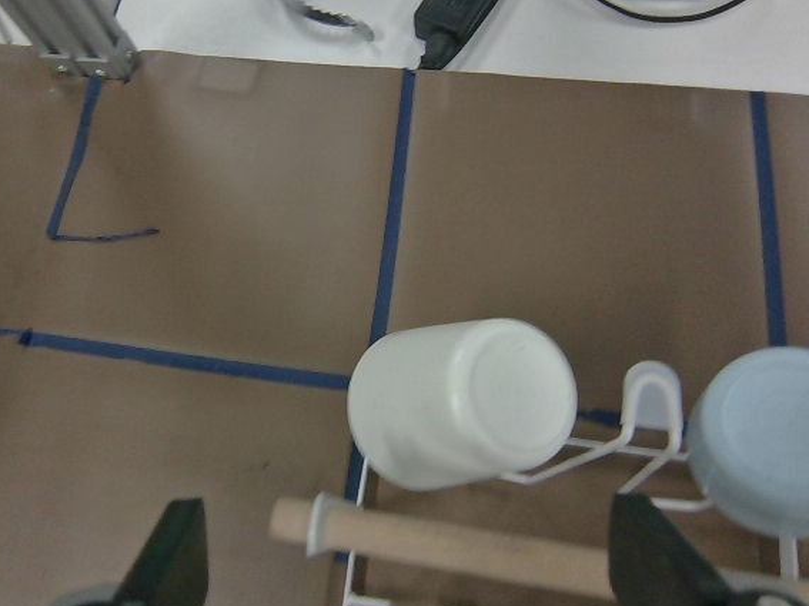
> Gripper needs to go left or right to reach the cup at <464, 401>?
right
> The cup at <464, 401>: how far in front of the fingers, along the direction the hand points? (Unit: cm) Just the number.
9
